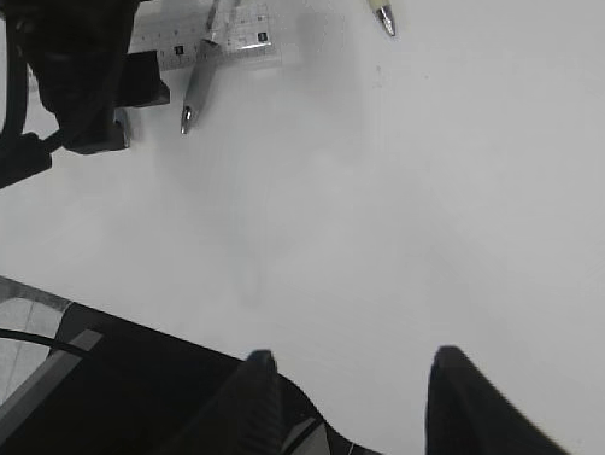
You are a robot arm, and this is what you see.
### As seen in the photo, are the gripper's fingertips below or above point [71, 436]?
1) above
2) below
1

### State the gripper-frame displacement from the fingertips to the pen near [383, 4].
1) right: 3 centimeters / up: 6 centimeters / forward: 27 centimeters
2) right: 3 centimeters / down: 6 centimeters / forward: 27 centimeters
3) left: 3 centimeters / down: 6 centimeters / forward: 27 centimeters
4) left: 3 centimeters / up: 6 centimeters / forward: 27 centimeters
1

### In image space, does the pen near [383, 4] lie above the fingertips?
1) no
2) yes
2

